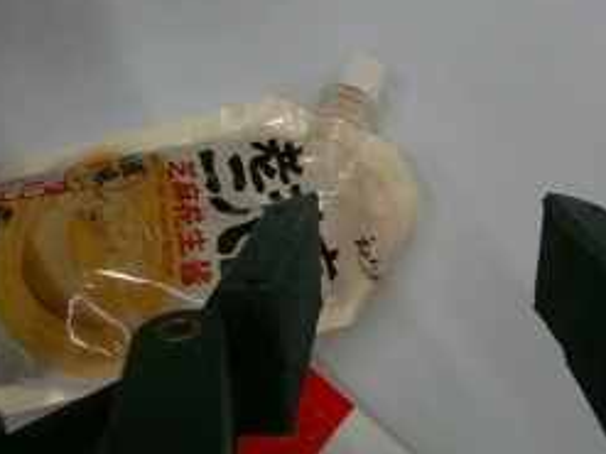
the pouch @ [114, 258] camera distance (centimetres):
15.8
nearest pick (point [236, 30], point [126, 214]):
point [126, 214]
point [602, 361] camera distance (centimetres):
7.2
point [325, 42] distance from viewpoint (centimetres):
21.0
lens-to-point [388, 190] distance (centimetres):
17.2
